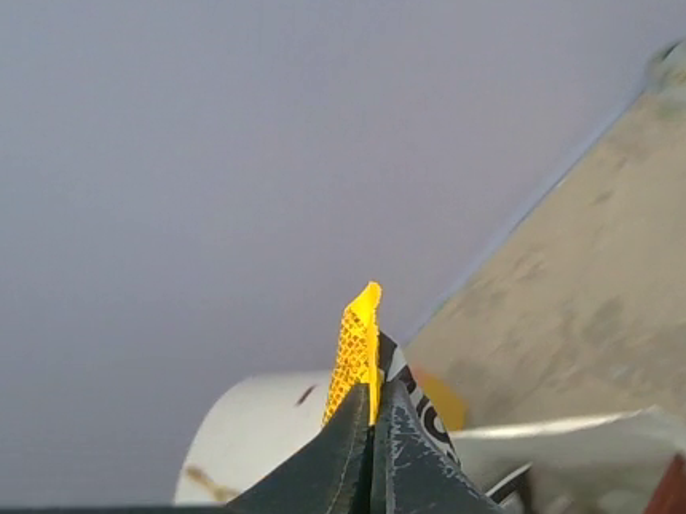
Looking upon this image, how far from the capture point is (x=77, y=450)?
2.197 ft

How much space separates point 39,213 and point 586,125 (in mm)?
641

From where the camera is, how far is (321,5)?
0.594m

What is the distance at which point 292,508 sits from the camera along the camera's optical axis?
76mm

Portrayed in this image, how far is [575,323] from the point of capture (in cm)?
67.0

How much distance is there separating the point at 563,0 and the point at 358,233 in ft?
1.184

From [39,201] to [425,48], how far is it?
0.397 meters

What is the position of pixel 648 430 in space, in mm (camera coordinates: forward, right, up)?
(313, 164, -93)

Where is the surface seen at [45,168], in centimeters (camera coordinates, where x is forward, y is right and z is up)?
(54.9, -24.6, 7.3)

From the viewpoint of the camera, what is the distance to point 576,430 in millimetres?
331

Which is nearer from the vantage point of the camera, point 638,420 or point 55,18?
point 638,420

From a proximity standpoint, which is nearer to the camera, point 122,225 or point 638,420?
point 638,420

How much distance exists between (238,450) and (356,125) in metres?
0.347

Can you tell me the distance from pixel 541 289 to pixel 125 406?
483 millimetres

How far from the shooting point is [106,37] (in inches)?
20.84

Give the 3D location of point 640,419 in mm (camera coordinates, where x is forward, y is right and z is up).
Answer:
(303, 155, -84)

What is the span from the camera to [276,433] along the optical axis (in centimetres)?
48.8

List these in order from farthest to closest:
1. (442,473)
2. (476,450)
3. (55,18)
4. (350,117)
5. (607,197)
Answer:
(607,197) > (350,117) > (55,18) > (476,450) > (442,473)

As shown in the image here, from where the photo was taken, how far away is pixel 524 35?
0.704 meters

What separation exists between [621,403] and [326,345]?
13.58 inches

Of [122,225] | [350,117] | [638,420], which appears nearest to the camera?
[638,420]

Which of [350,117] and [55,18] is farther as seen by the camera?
[350,117]

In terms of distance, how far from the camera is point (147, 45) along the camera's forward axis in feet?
1.787
